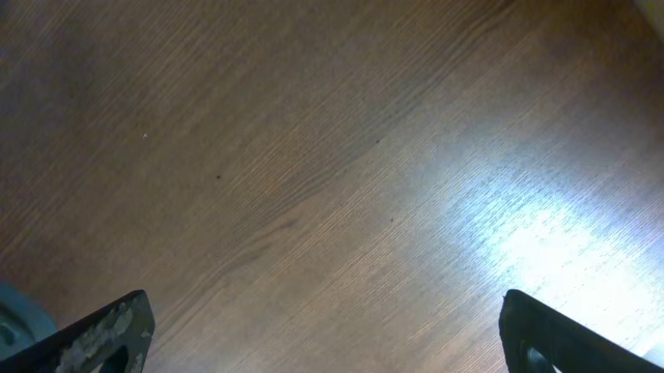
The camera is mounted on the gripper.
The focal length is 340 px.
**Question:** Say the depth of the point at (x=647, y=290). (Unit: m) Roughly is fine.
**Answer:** 0.37

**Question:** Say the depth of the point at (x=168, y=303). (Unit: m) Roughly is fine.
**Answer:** 0.35

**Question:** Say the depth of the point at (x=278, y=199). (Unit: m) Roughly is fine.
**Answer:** 0.33

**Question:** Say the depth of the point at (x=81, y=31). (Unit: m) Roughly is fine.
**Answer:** 0.30

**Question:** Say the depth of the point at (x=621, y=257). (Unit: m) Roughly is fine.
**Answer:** 0.36

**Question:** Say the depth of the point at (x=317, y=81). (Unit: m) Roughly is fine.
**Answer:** 0.31

